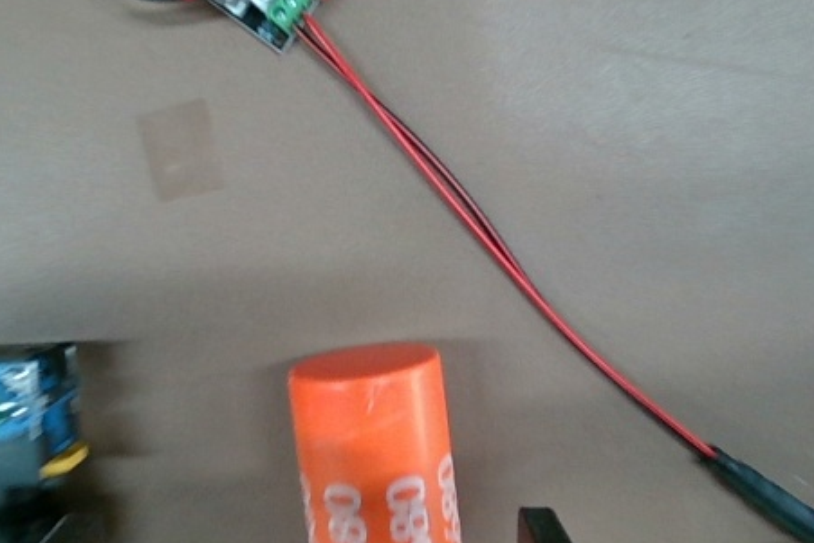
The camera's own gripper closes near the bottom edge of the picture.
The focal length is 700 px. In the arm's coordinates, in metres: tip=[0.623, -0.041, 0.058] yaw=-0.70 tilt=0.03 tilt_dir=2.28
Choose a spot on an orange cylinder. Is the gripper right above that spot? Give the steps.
Orange cylinder: pixel (379, 524)
Where the gripper would land: (324, 481)
Gap right in the picture ≈ 0.015 m
Gap up in the picture ≈ -0.011 m
Picture right, in the arm's axes = (cos(yaw), sin(yaw)) = (cos(-0.70), sin(-0.70)) = (0.765, -0.644)
Picture up, in the arm's axes = (-sin(yaw), cos(yaw)) = (0.644, 0.765)
Move = gap right × picture right + gap up × picture up = 0.015 × (0.765, -0.644) + (-0.011) × (0.644, 0.765) = (0.004, -0.018) m
Target = tip + move = (0.623, -0.041) + (0.004, -0.018) = (0.627, -0.059) m
Distance to move = √(0.004² + (-0.018)²) = 0.018 m
Lined up (within 0.02 m)? 0.018 < 0.02, so yes
